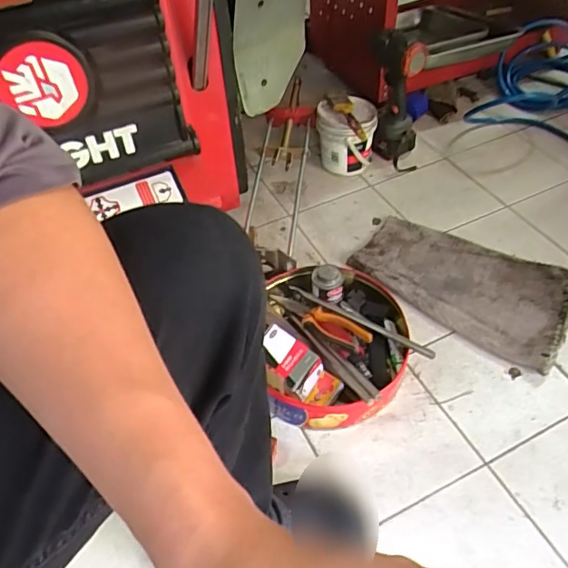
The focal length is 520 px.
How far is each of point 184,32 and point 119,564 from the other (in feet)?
2.489

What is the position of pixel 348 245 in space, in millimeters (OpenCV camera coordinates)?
(126, -75, 1001)

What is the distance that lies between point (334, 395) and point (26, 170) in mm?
591

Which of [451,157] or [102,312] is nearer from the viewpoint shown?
[102,312]

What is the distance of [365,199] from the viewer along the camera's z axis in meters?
1.110

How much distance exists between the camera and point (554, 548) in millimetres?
638

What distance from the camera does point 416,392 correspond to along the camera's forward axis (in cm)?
78.7

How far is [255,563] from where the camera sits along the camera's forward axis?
0.160 m

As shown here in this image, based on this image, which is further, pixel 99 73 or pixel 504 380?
pixel 504 380

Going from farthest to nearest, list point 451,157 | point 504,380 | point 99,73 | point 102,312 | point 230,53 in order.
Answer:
point 451,157
point 230,53
point 504,380
point 99,73
point 102,312

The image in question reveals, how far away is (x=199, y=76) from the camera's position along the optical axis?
77.7cm

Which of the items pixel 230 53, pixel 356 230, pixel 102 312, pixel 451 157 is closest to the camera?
pixel 102 312

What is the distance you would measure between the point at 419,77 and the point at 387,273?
0.592m

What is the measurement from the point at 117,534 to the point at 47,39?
60.8 centimetres

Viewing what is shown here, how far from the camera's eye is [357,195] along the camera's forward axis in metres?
1.117

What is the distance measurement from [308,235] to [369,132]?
263 millimetres

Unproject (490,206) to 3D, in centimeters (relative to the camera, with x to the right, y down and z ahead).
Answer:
(42.5, -16.0, 106.7)

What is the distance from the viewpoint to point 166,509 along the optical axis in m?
0.175

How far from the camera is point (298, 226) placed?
1024mm

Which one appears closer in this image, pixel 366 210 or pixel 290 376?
pixel 290 376

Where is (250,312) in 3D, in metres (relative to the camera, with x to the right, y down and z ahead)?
(-0.022, 0.019, 0.344)

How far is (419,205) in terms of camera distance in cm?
110.4

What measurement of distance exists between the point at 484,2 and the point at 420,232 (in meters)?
1.222
